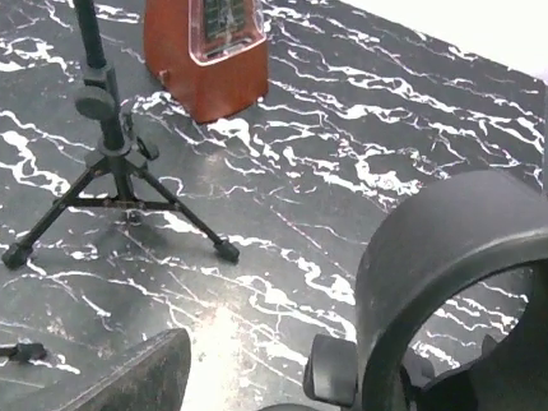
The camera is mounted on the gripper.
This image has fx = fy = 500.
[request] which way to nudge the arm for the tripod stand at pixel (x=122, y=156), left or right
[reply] Left
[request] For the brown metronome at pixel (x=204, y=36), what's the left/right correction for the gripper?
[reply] Left: 12.1 cm
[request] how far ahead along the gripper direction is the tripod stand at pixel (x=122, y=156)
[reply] Approx. 22.1 cm
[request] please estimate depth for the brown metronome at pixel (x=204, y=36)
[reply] Approx. 44.0 cm
